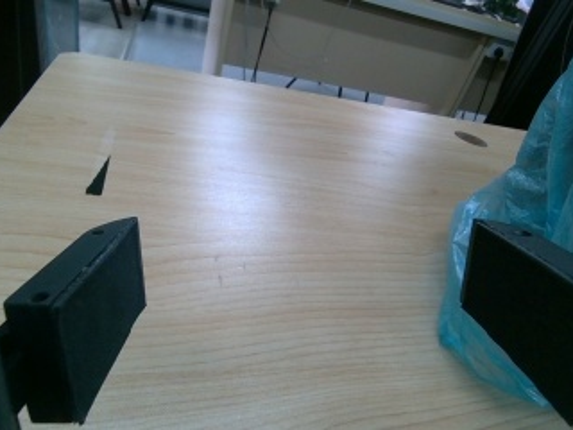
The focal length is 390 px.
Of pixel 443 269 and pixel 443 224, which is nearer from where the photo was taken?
pixel 443 269

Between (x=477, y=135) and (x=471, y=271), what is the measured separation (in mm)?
567

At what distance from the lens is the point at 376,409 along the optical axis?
17.5 cm

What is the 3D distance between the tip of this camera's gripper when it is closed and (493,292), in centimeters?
5.0

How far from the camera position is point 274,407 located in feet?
0.536

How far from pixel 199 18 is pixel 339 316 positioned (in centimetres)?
421.6

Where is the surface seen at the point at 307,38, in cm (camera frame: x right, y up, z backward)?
(8.3, 72.0, -158.8)

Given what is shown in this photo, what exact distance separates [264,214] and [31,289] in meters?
0.216

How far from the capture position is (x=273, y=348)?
0.187 metres

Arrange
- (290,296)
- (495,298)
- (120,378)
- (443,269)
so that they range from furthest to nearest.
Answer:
(443,269), (290,296), (120,378), (495,298)

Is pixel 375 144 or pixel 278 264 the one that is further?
pixel 375 144

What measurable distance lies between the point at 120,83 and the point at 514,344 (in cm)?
42.9

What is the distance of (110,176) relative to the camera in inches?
10.42

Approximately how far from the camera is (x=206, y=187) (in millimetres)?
285

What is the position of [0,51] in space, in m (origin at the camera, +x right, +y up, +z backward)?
(-0.820, 0.471, -1.070)

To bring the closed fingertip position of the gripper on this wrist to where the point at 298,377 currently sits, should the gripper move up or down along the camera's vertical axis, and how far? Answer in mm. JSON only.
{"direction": "down", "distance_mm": 67}

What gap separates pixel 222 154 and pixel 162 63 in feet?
7.878

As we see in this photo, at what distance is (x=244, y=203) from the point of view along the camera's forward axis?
0.281 m

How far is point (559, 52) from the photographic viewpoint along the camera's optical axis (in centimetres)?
140.0

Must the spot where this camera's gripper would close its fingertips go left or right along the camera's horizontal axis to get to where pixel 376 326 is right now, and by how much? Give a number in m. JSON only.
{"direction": "right", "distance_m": 0.045}

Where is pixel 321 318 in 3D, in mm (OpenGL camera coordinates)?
(19, -56, -211)

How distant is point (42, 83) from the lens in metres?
0.358

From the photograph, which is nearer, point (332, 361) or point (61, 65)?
point (332, 361)

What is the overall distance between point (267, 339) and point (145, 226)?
0.337ft

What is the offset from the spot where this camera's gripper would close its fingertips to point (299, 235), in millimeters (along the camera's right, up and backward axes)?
(5, -7, -153)

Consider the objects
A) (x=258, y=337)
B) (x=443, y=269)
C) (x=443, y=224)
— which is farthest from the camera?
(x=443, y=224)

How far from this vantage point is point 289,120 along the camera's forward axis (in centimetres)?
44.1
